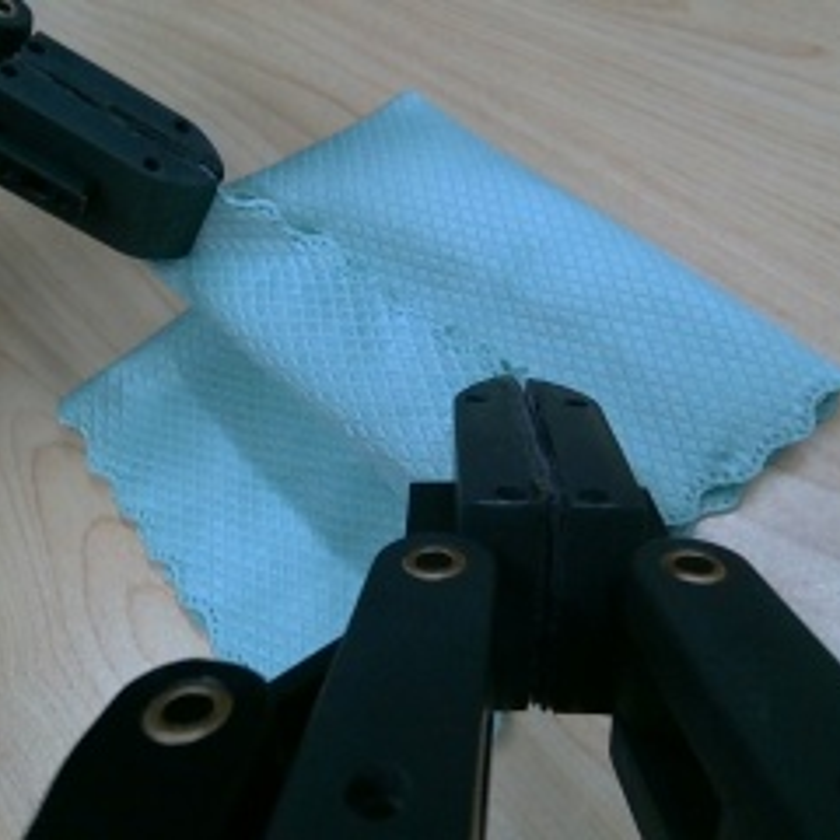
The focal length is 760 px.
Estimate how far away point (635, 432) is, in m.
0.148
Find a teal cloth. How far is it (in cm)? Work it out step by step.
Location: (271, 512)
Edge pixels: (138, 525), (659, 253)
Size in the image = √((659 - 138)² + (525 - 253)²) = 588 px
Real size ≈ 13.0 cm
Distance = focal length × real size / size in the image = 760 × 13.0 / 588 = 16.8 cm
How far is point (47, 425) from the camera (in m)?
0.188
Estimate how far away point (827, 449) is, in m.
0.147
